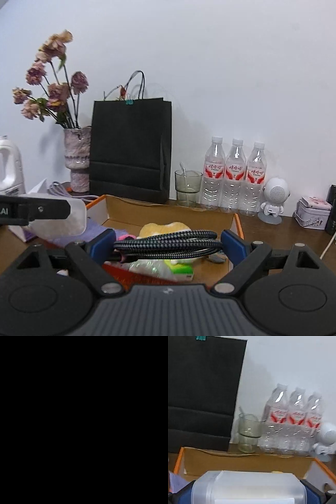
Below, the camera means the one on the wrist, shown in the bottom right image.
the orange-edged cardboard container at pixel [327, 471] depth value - 0.409 m
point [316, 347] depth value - 0.591 m
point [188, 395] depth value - 0.474 m
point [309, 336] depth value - 0.577 m
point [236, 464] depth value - 0.426 m
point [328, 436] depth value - 0.617 m
